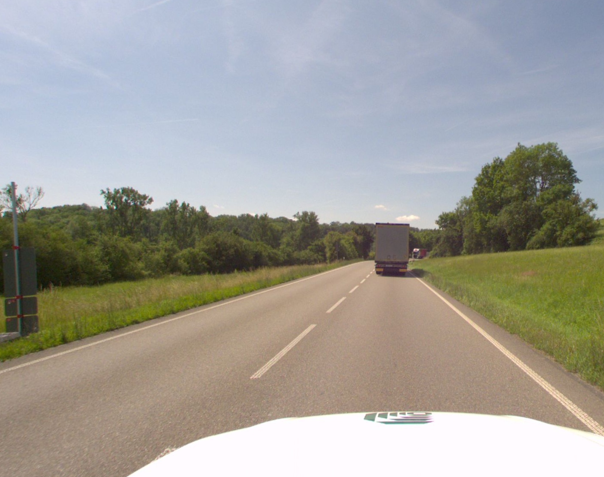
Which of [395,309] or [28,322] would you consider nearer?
[28,322]

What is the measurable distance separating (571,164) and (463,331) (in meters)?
76.9

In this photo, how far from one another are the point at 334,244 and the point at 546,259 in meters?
43.5

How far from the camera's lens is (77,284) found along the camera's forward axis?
45.7 m

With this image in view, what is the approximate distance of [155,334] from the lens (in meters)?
8.85

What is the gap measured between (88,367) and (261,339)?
2553 millimetres

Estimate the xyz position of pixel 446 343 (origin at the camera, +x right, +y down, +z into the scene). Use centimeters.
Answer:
(244, 175, 662)

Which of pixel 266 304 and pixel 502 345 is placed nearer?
pixel 502 345

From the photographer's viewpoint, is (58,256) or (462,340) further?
(58,256)

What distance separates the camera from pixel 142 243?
2367 inches

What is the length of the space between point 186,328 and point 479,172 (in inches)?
2932

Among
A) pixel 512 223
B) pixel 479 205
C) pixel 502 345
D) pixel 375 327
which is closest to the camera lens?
pixel 502 345

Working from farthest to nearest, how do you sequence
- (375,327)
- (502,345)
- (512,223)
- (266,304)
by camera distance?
1. (512,223)
2. (266,304)
3. (375,327)
4. (502,345)

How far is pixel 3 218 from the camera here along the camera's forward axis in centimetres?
3936

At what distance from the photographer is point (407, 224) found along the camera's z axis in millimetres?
29684

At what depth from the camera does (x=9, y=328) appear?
29.6 ft

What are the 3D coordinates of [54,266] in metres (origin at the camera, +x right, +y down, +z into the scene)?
(-20.55, 2.51, 41.39)

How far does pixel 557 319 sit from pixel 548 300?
3.24m

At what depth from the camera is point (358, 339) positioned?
7.40 meters

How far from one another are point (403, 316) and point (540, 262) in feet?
66.5

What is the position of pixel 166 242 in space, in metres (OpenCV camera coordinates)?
(-18.38, 0.62, 65.39)

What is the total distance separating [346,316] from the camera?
10.1m

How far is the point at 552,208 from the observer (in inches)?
2048
